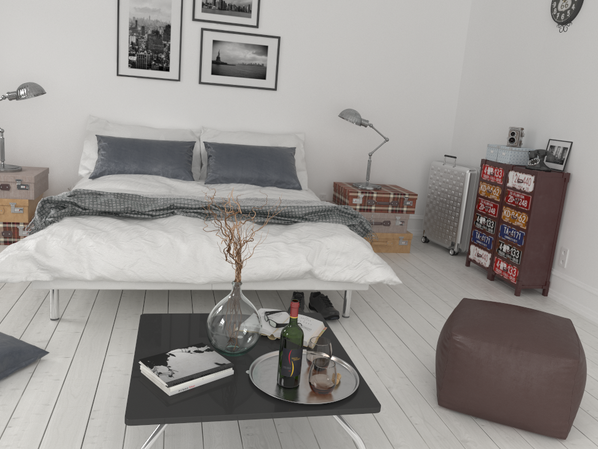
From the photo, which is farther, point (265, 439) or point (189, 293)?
point (189, 293)

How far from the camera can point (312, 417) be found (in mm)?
2275

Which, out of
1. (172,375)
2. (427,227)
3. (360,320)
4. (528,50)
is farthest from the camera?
(427,227)

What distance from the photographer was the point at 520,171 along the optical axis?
13.3 feet

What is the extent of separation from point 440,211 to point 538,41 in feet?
5.53

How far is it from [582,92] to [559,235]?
40.8 inches

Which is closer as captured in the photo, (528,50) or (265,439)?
(265,439)

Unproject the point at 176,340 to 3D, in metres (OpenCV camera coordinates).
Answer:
(-0.48, 0.46, 2.15)

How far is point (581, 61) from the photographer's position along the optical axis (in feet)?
12.7

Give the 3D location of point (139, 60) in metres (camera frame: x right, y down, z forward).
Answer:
(-1.40, -1.44, 4.80)

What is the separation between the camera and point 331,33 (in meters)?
5.11

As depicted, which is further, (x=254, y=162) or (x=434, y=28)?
(x=434, y=28)

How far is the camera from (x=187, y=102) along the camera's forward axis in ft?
16.3

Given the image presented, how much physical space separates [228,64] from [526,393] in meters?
3.82

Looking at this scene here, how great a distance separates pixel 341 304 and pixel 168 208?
1.27 m

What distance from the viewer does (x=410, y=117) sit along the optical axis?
5.48 metres

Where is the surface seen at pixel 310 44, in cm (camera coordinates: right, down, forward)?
(11, -168, 510)

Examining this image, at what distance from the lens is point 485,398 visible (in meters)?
2.28

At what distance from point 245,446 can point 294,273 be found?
1.14 m

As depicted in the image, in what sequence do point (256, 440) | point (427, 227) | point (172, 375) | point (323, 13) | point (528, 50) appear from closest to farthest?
point (172, 375)
point (256, 440)
point (528, 50)
point (323, 13)
point (427, 227)

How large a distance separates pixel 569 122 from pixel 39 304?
3.76m

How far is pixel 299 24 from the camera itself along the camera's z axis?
16.5 ft

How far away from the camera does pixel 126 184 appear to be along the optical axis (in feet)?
13.5
